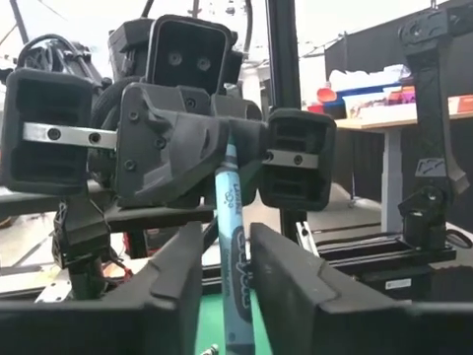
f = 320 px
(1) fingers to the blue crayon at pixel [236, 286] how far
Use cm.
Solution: Something like 1.8 cm.
